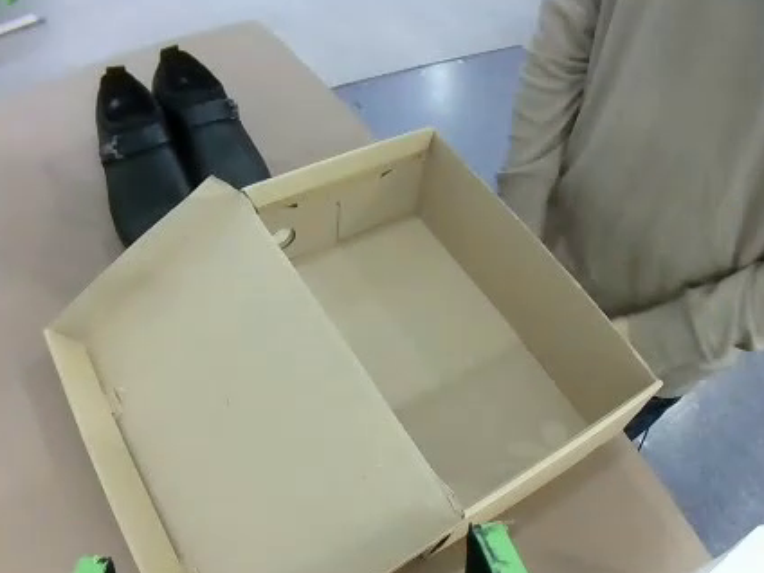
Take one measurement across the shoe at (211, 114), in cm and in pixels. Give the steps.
Actual span ~ 7.5 cm
Edge pixels: (172, 131), (235, 104)
Span in pixels = sqrt((235 - 172)**2 + (131 - 104)**2) = 69 px
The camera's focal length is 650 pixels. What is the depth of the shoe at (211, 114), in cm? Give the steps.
Distance from the camera = focal length * actual span / span in pixels = 650 * 7.5 / 69 = 70.7 cm
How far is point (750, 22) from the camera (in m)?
0.397
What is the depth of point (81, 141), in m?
0.767
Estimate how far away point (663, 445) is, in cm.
153.2
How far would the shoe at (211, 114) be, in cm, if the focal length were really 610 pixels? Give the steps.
Distance from the camera = focal length * actual span / span in pixels = 610 * 7.5 / 69 = 66.3 cm
